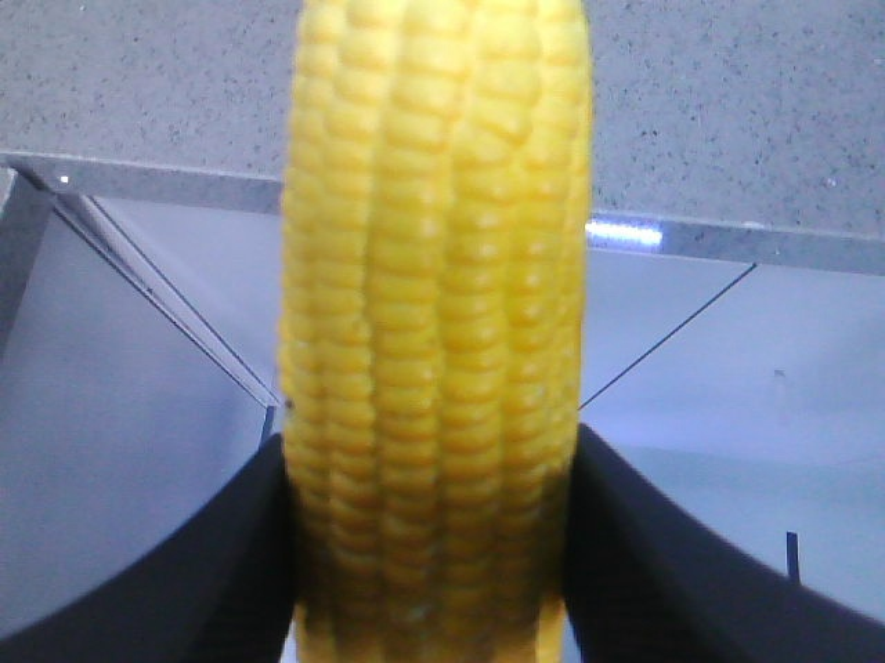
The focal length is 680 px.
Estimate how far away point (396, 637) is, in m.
0.09
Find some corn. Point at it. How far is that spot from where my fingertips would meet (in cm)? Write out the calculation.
Where the fingertips would meet: at (428, 473), depth ≈ 12.0 cm
Corn: at (434, 199), depth ≈ 8.2 cm
Ahead = object depth − fingertip depth = 8.2 − 12.0 = -3.8 cm
Right of the fingertips ≈ 0.1 cm
Down from the fingertips ≈ -4.3 cm
Straight-line distance = √(ahead² + right² + down²) = √((-3.8)² + 0.1² + (-4.3)²) = 5.7 cm
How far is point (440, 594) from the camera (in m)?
0.09
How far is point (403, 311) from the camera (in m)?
0.08
